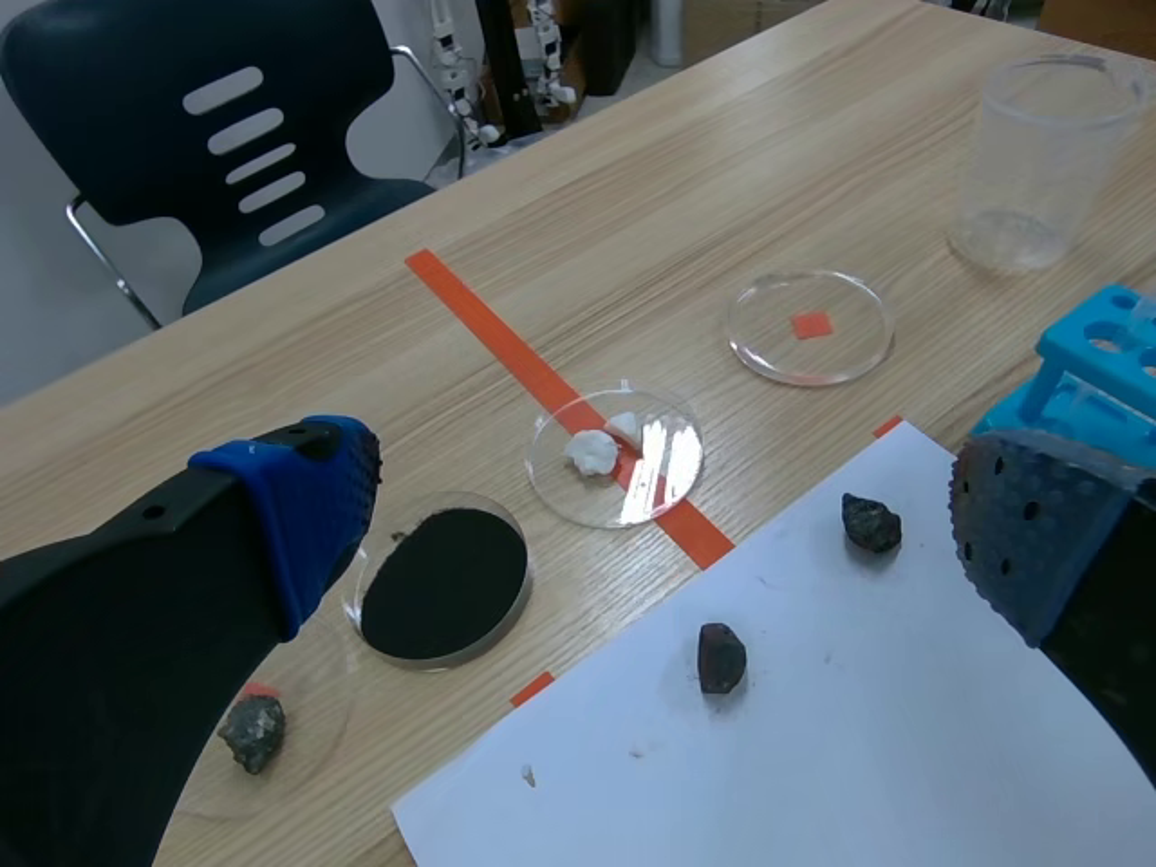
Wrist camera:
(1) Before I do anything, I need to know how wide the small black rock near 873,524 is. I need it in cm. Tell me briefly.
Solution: The small black rock near 873,524: about 2.3 cm.
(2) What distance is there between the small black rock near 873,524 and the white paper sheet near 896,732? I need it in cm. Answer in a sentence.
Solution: They're about 8.2 cm apart.
